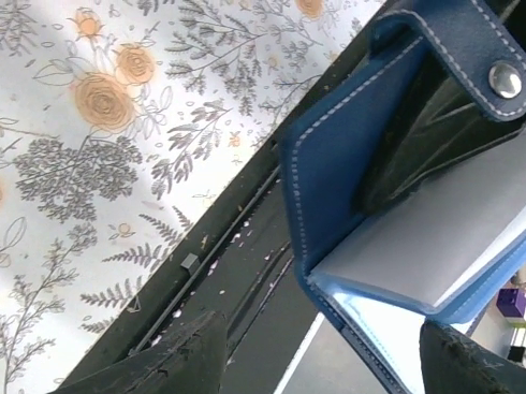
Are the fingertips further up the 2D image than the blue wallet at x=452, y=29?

no

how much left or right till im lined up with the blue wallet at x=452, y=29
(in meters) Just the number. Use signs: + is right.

0.035

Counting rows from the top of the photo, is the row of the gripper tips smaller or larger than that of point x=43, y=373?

smaller

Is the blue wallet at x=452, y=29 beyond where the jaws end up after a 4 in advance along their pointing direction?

no

